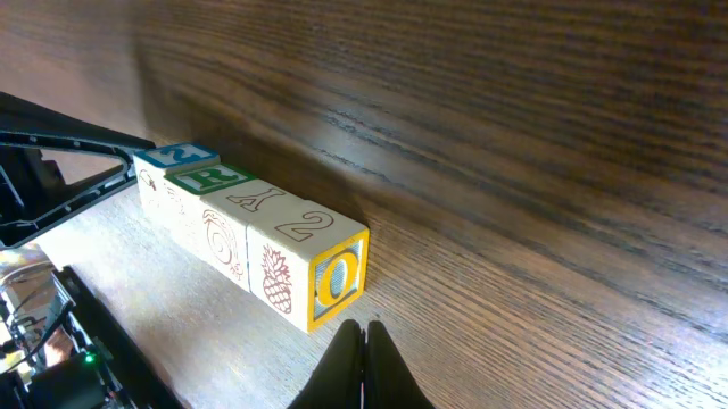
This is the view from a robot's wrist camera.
For this image, determine the depth of pixel <98, 359>. A rough figure will do.
~42 centimeters
Could you estimate how far pixel <685, 185> is from the camera? A rough figure will do.
~7 centimeters
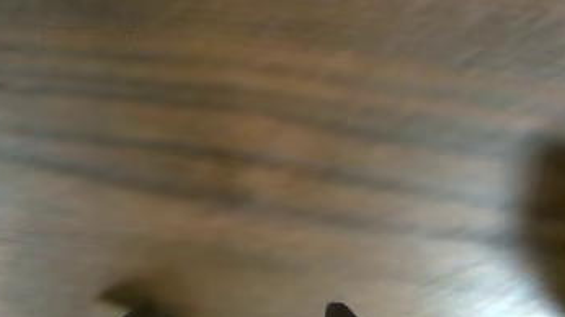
For this image, determine the depth of pixel <270, 5>. A rough figure will do.
~11 centimeters
Could you estimate how far pixel <464, 227> is from the camera? A rough figure will do.
~12 centimeters
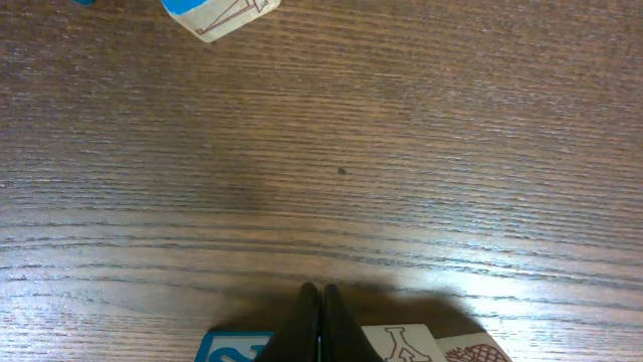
For this image, determine the depth of pixel <419, 307>. A rough figure will do.
~14 centimeters
Could you estimate how far pixel <449, 339> is from the camera? A rough figure will do.
~14 centimeters
